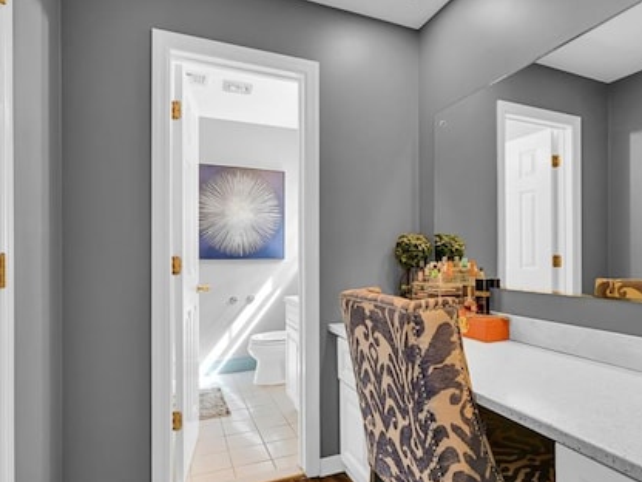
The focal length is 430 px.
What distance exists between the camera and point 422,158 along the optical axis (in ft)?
8.33

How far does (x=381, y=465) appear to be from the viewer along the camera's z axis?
1.40m

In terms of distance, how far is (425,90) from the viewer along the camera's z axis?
2.51 meters

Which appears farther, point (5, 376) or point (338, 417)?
point (338, 417)

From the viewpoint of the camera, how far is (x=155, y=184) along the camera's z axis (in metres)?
2.02

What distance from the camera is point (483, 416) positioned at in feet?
4.76

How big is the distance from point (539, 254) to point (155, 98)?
1.82 metres

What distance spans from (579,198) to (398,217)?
42.5 inches

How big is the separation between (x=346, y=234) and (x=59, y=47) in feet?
4.96

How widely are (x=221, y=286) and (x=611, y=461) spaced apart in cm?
376

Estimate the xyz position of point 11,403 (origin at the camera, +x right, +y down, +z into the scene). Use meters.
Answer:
(-0.89, 0.47, 1.32)

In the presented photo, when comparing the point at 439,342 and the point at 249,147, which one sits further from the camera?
the point at 249,147

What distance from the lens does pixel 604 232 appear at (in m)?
1.46

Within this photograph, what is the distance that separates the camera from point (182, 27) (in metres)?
2.11

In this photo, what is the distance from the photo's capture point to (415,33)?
2.59m

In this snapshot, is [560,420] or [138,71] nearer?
[560,420]

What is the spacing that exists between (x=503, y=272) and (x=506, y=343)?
34 centimetres

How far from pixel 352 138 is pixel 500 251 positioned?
101cm

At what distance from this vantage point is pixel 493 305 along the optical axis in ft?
6.56

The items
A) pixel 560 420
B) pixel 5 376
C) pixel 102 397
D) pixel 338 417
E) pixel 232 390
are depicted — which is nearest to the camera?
pixel 560 420

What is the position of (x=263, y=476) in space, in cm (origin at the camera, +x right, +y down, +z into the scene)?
(-29, 123, 225)

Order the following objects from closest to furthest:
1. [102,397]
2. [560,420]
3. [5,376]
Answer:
[560,420], [5,376], [102,397]

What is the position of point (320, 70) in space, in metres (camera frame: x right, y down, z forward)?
(0.01, -0.91, 2.34)
